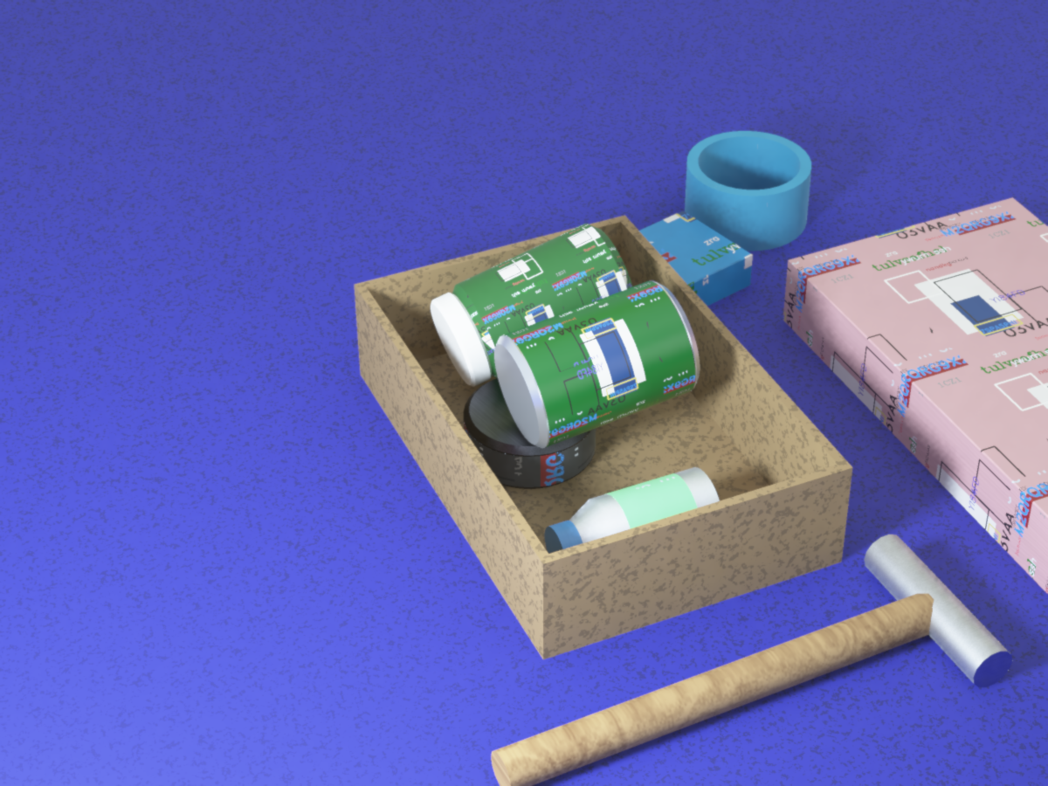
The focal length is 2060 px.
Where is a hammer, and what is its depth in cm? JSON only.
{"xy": [773, 671], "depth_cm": 115.0}
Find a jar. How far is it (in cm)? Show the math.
Location: (525, 296)
Opposite edges: (446, 351), (610, 240)
Size in the image = √((610 − 446)² + (351 − 240)²) = 198 px
Physical size ≈ 13.0 cm
Distance = focal length × physical size / size in the image = 2060 × 13.0 / 198 = 135.3 cm
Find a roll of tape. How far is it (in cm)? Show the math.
Location: (752, 170)
Opposite edges: (686, 185), (808, 195)
Size in the image = √((808 − 686)² + (195 − 185)²) = 122 px
Physical size ≈ 9.0 cm
Distance = focal length × physical size / size in the image = 2060 × 9.0 / 122 = 152.0 cm
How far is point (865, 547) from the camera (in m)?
1.26
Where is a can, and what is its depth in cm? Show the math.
Location: (596, 363)
Opposite edges: (504, 398), (691, 328)
Size in the image = √((691 − 504)² + (398 − 328)²) = 200 px
Physical size ≈ 12.4 cm
Distance = focal length × physical size / size in the image = 2060 × 12.4 / 200 = 127.7 cm
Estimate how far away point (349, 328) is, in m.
1.45
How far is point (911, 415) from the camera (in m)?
1.32
